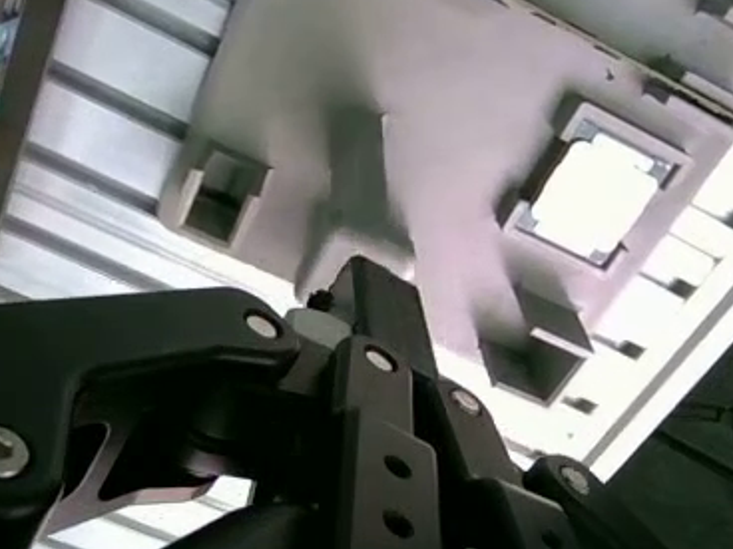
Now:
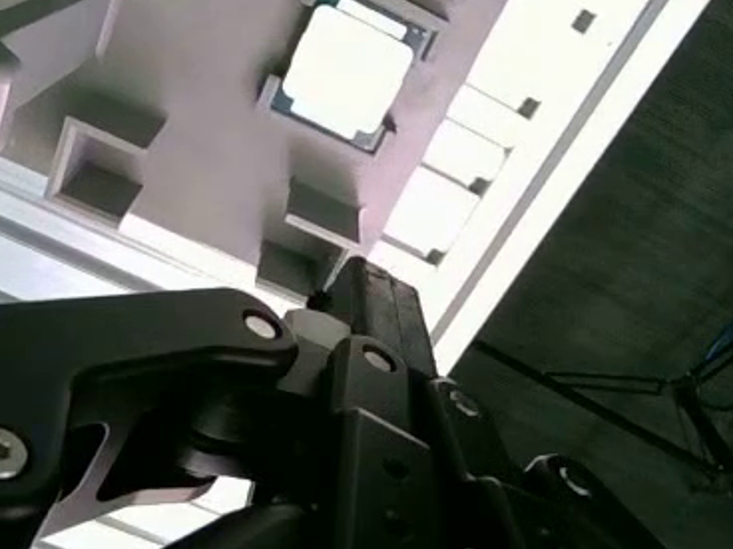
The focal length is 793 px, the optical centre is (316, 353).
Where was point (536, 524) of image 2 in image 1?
on the gripper
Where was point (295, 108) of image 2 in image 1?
[538, 228]
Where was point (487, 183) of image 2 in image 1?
[691, 288]
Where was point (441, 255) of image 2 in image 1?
[640, 350]
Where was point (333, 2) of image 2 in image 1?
[589, 139]
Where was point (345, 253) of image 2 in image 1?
[582, 360]
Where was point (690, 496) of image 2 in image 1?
out of view
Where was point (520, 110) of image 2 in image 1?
[732, 224]
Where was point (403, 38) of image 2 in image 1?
[649, 171]
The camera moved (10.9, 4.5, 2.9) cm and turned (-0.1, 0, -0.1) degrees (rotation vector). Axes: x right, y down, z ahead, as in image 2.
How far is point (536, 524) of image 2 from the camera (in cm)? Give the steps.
In image 1: it moves with the camera, so can't triangulate
Estimated depth: about 9.8 cm
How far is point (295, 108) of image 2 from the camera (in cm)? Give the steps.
In image 1: (538, 228)
Lens distortion: small
With the camera's turn undone = (538, 228) rotated by (0.1, 0, 0.1) degrees = (538, 227)
Shift in x = 538 - 295 = 243 px
Pixels from centre = 538 - 316 = 222 px
Depth = (focal length * move right - pixels from centre * move ahead) / shift = (793 * 10.9 - 222 * 2.9) / 243 = (8643.7 - 643.8) / 243 = 7999.9 / 243 = 32.9 cm
